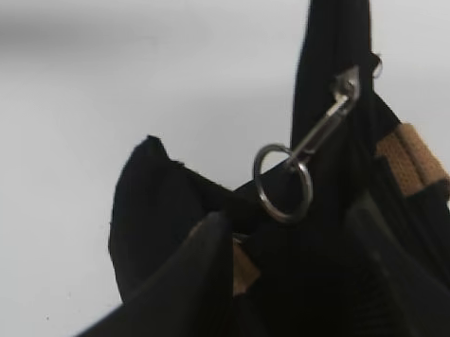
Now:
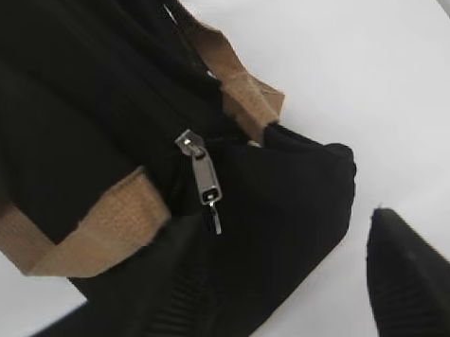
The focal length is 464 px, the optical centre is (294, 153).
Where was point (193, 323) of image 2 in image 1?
on the gripper
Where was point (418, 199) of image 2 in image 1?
out of view
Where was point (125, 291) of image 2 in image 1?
on the gripper
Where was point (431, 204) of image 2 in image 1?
out of view
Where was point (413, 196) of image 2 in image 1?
out of view
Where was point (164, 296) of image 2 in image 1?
on the gripper
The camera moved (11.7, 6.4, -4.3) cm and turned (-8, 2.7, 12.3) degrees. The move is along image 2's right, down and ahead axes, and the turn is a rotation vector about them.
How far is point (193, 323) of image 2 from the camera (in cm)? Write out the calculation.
In image 1: it moves with the camera, so can't triangulate
Depth ≈ 10.5 cm
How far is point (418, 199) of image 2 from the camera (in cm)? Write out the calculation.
In image 1: out of view, so can't triangulate
Depth ≈ 37.2 cm
